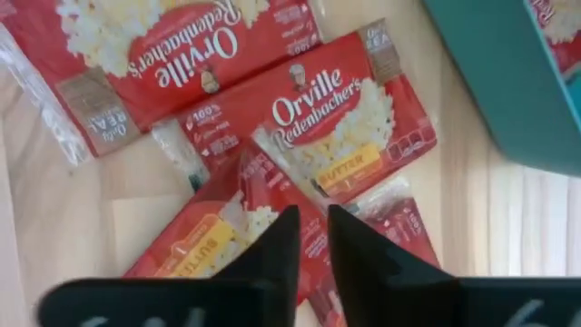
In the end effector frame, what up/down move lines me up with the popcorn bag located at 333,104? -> up by 2.4 centimetres
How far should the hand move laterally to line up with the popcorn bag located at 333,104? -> right by 1.9 centimetres
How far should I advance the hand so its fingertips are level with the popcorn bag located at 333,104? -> 10.1 centimetres
